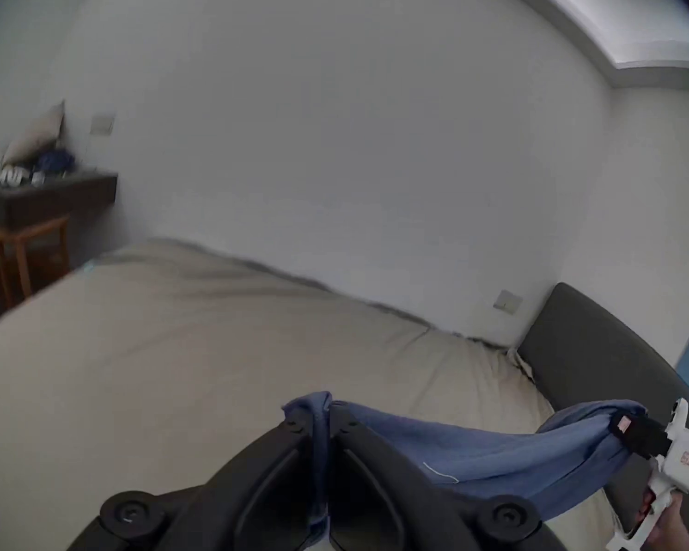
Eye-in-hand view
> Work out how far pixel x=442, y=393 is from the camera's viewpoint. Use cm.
~73cm
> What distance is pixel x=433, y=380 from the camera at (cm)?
~78cm
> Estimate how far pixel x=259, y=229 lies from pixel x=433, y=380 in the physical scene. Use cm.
~86cm
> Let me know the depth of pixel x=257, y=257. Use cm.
~107cm
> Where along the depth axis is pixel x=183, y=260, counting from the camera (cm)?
~87cm
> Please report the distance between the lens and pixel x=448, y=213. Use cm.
~103cm
